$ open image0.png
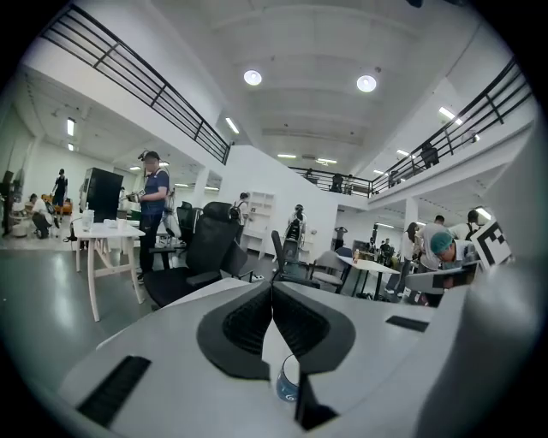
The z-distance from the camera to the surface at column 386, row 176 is 3.6 m.
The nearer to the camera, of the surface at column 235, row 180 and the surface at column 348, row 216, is the surface at column 235, row 180.
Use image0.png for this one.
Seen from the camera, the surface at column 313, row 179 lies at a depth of 5.1 m.
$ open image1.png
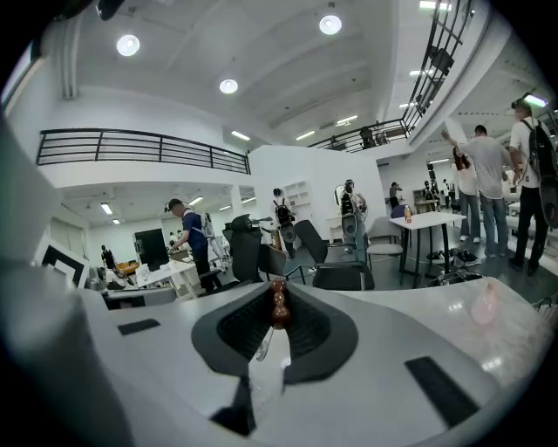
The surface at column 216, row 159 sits 3.7 m from the camera.
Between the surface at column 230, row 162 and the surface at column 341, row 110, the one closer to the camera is the surface at column 230, row 162.
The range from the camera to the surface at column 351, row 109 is 4.7 m.
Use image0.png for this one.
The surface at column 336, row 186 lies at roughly 4.9 m from the camera.
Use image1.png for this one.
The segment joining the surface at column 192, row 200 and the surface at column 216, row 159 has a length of 1.9 m.
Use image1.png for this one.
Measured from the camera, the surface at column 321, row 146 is 5.0 m away.
